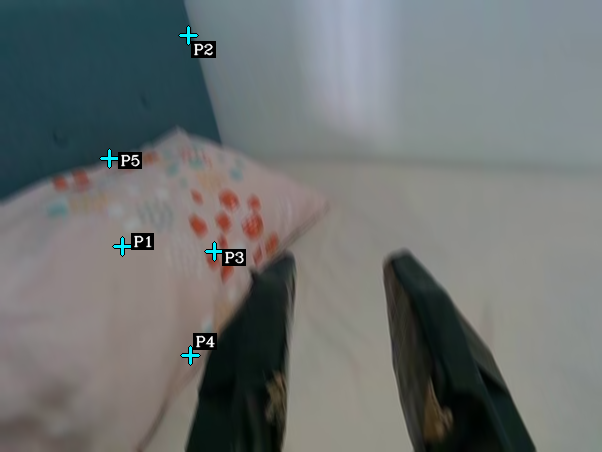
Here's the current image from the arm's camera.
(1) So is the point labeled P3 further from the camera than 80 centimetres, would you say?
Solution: Nope.
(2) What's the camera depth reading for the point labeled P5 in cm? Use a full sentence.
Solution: The distance between the lens and the point labeled P5 is 72.0 centimetres.
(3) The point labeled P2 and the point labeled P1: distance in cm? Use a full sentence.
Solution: The real-world distance between the point labeled P2 and the point labeled P1 is approximately 62.3 centimetres.
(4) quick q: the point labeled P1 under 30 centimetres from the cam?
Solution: Nope.
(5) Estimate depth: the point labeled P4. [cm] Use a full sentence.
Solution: Along the camera's viewing axis, the point labeled P4 is 49.4 centimetres out.
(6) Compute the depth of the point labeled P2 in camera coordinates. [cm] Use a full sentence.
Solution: The depth at the point labeled P2 is 90.2 centimetres.
